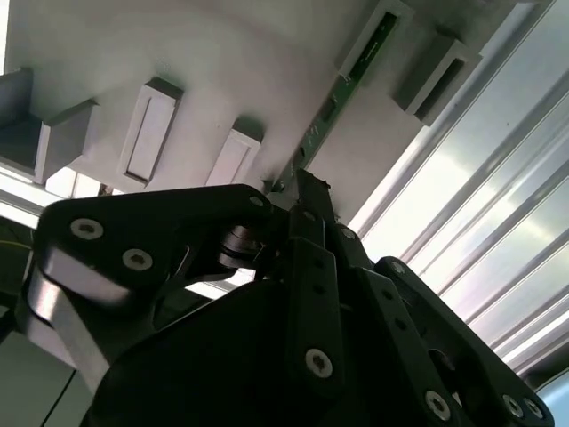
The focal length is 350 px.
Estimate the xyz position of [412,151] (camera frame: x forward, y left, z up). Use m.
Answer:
(0.203, -0.074, 0.034)

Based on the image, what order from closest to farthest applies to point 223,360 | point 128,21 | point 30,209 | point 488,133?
point 223,360 < point 128,21 < point 488,133 < point 30,209

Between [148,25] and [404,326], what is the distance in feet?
0.558

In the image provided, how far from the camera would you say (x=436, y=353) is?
0.100 metres

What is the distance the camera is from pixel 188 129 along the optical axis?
0.632ft

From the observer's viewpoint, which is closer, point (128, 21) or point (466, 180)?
point (128, 21)

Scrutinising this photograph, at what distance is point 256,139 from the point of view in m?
0.185

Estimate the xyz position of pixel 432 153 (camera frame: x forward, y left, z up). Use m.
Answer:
(0.203, -0.086, 0.033)

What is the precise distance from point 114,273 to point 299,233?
0.056 meters

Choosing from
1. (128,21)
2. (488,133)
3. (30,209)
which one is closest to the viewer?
(128,21)

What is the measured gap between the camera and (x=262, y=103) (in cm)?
18.4

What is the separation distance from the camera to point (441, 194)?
217 mm

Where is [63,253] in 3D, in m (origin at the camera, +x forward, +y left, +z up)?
(0.067, 0.042, -0.008)

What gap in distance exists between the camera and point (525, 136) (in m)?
0.196

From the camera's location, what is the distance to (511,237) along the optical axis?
0.756 feet

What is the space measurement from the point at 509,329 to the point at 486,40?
225mm

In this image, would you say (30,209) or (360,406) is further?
(30,209)

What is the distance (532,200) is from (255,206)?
0.193 meters

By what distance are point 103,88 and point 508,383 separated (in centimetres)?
20.8

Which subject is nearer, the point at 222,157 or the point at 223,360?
the point at 223,360

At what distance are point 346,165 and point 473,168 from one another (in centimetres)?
7.7

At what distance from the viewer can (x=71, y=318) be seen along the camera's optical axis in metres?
0.070

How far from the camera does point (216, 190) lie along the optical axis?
0.111m
